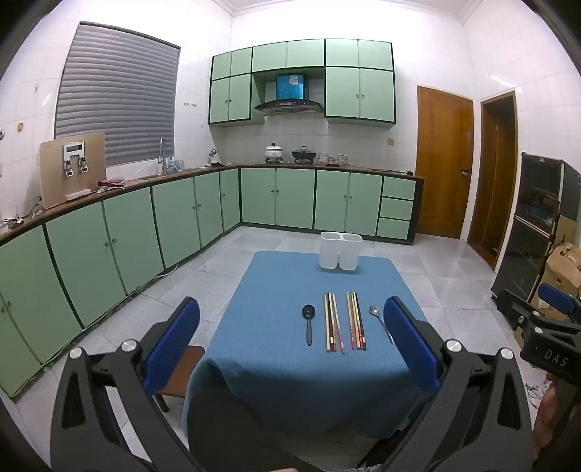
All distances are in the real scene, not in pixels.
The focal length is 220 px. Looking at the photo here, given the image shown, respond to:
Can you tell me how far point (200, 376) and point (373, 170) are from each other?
2.43 m

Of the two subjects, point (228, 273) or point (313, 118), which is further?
point (313, 118)

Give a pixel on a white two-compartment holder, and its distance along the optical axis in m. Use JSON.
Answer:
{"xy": [340, 250], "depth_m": 0.791}

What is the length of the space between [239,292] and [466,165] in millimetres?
3194

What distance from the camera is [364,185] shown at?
7.423 feet

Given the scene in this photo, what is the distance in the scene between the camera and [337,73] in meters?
1.95

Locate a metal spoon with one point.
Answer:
(381, 323)

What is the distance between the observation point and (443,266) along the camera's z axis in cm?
185.0

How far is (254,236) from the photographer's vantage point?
97.97 inches

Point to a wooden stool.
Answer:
(181, 366)

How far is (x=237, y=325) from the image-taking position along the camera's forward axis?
1.762 ft

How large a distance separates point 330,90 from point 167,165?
196.0 cm

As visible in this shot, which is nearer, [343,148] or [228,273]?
[228,273]

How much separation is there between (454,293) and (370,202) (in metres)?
1.31

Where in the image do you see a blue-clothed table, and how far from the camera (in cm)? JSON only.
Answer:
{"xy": [276, 363], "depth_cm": 43.1}

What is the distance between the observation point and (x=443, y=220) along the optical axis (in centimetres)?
259.4

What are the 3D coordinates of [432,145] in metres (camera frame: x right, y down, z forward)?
(1.833, -1.204, 2.306)

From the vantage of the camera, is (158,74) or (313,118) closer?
(158,74)

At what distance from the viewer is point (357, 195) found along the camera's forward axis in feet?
7.62

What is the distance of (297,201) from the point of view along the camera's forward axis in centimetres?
253.4

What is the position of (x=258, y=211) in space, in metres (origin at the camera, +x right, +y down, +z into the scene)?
(-0.411, -0.334, 2.714)

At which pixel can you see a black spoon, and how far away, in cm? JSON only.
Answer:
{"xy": [308, 325], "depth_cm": 54.4}
